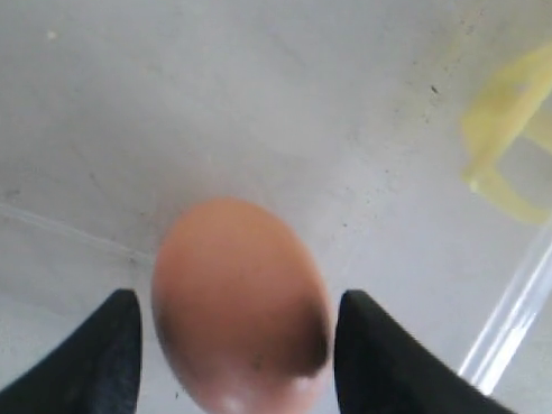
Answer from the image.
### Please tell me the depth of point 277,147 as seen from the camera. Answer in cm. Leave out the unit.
15.1

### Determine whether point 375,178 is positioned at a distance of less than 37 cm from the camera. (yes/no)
yes

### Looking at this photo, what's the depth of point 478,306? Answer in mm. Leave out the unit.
182

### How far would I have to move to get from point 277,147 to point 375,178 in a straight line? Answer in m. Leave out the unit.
0.031

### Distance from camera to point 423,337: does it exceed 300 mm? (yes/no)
no

